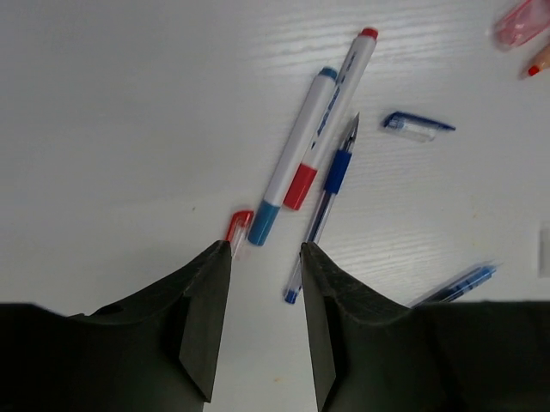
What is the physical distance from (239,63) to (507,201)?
21.4cm

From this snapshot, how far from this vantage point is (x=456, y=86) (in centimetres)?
22.3

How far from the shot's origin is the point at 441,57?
21.7 cm

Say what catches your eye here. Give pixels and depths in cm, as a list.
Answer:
- pens [304, 164]: 22.0 cm

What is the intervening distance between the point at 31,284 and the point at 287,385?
0.647ft

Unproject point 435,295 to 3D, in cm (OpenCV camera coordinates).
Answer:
(12.0, 6.5, 25.5)

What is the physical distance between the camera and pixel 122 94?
0.203m

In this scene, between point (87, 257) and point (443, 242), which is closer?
point (87, 257)

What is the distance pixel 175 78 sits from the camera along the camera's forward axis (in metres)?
0.204

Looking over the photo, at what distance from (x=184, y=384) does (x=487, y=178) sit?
24.4 cm

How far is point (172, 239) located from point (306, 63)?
14.4cm

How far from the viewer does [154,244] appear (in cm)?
22.5

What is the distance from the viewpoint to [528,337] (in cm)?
3.1

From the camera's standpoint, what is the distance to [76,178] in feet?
0.693

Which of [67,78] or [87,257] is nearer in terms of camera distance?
[67,78]

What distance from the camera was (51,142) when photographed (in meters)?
0.205

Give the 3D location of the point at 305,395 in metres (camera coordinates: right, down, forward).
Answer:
(0.022, 0.146, 0.264)
